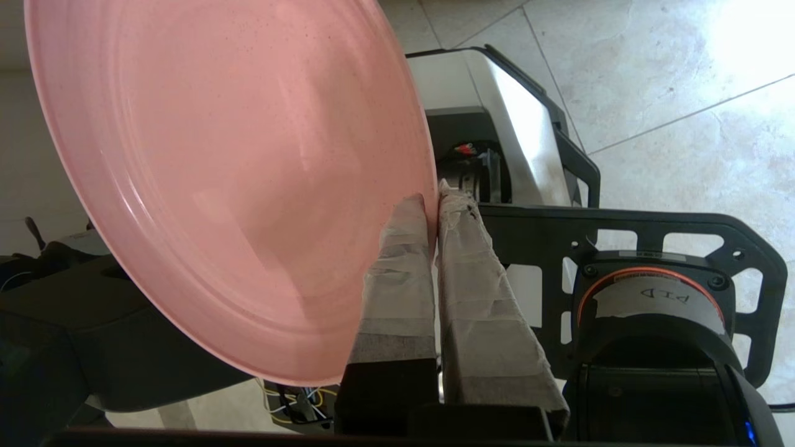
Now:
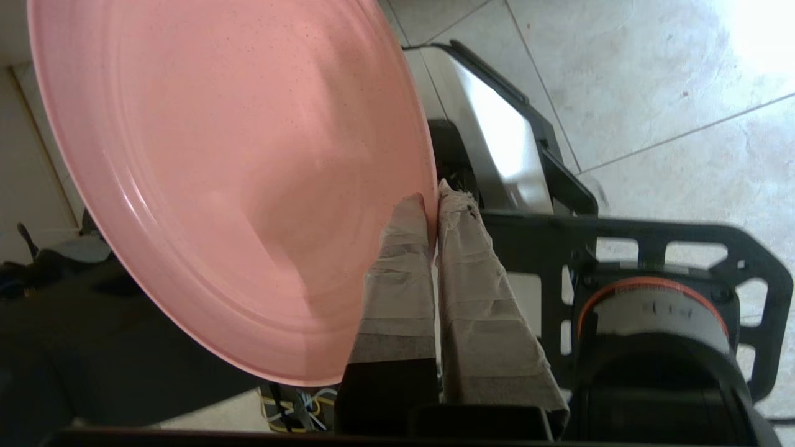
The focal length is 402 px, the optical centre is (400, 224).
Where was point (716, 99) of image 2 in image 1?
[696, 93]
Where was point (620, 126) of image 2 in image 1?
[618, 116]
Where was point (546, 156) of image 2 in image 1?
[562, 138]
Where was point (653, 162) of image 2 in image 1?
[645, 145]
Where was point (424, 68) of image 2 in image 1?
[464, 66]
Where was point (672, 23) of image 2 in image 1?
[660, 32]
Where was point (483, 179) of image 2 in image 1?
[511, 158]
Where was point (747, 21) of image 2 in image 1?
[718, 31]
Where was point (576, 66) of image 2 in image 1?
[582, 66]
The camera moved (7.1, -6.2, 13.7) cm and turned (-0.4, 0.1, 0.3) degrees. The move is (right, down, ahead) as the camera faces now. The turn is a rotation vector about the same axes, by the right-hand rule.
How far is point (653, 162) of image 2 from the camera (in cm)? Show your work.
Match in image 1: (645, 145)
Lens distortion: small
Corrected for the turn = (645, 145) rotated by (0.4, -0.1, -0.3) degrees = (644, 141)
Shift in y = 141 − 162 = -21 px
Pixels from centre = 141 − 224 = -83 px
Depth = (focal length × move down − pixels from centre × move ahead) ÷ shift = (402 × (-6.2) − (-83) × 13.7) ÷ (-21) = (-2492.4 − (-1137.1)) ÷ (-21) = -1355.3 ÷ (-21) = 64.5 cm
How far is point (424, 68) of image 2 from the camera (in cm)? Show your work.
Match in image 1: (464, 66)
Lens distortion: small
Corrected for the turn = (464, 66) rotated by (0.4, -0.1, -0.3) degrees = (463, 62)
Shift in x = 463 − 424 = 39 px
Pixels from centre = 463 − 400 = 63 px
Depth = (focal length × move right − pixels from centre × move ahead) ÷ shift = (402 × 7.1 − 63 × 13.7) ÷ 39 = (2854.2 − 863.1) ÷ 39 = 1991.1 ÷ 39 = 51.1 cm
